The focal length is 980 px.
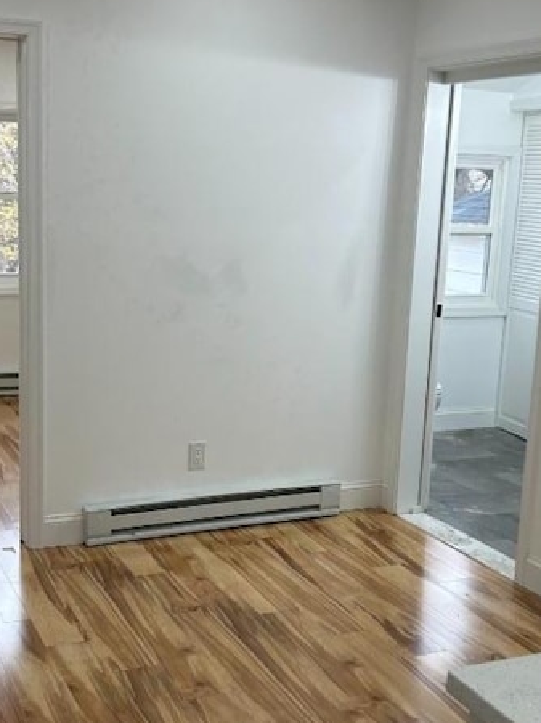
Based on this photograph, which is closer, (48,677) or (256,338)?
(48,677)

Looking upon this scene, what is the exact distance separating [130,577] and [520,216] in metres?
3.84

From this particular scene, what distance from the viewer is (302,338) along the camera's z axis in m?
4.53

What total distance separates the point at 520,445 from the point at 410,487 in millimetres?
1767

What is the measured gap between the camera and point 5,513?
15.0 feet

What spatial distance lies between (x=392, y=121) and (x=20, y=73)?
169cm

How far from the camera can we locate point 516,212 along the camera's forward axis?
649cm

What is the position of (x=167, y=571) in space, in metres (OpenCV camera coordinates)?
(-0.42, 0.85, 3.97)

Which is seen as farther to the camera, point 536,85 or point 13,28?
point 536,85

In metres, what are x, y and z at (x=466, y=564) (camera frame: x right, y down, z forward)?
(0.83, 0.86, 4.20)

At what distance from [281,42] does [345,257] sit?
0.99m

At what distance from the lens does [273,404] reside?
4.52 m

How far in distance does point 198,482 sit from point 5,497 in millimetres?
1068

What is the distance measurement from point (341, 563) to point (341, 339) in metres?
1.06

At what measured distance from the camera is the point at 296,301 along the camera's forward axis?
14.7ft

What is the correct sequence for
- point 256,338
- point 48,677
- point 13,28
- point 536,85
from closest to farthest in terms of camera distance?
1. point 48,677
2. point 13,28
3. point 256,338
4. point 536,85

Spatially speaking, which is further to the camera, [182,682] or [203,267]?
[203,267]

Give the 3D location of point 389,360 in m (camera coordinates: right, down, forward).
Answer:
(0.57, 0.00, 4.74)

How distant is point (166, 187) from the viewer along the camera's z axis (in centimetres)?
411

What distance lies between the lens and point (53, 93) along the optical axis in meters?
3.83

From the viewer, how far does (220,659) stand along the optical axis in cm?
325

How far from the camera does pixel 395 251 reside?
4.64 metres

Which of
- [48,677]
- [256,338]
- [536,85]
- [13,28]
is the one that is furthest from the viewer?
[536,85]
